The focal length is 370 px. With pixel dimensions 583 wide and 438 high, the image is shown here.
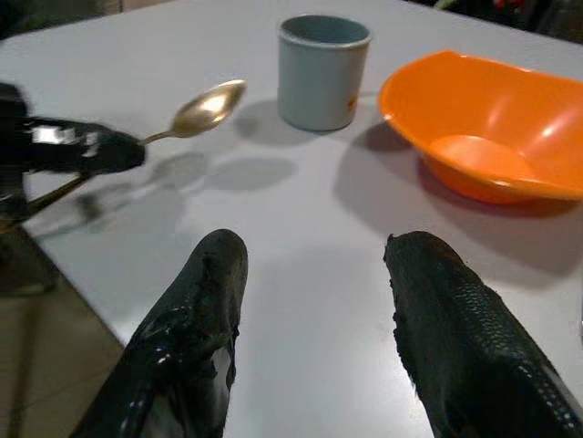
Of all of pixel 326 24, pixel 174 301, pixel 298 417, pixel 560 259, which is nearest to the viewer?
pixel 174 301

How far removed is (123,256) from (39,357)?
32.75 inches

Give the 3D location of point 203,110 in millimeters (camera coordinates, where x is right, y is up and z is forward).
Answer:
(-66, 78, 276)

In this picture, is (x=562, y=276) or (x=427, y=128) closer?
(x=562, y=276)

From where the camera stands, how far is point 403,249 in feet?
0.296

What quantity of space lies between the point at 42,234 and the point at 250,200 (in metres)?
0.150

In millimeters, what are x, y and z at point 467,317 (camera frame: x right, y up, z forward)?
(29, -17, 61)

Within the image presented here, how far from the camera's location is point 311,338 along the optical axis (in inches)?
8.36

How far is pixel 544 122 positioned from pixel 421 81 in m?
0.111

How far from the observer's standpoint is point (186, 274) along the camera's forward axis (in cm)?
7.6

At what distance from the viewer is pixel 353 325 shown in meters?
0.219

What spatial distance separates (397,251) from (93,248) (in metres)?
0.229

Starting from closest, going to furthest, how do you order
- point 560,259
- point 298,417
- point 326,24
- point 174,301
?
1. point 174,301
2. point 298,417
3. point 560,259
4. point 326,24

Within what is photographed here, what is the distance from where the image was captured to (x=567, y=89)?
31.1 centimetres

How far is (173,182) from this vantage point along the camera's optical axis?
0.304 metres

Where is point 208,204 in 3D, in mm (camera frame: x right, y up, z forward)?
(-65, 8, 288)

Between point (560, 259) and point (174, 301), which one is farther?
point (560, 259)

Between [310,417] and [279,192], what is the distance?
0.168 metres

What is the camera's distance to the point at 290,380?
0.196 m

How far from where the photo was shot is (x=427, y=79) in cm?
33.7

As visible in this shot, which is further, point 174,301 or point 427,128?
point 427,128

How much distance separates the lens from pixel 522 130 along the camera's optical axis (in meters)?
0.329

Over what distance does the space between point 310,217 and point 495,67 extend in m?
0.227
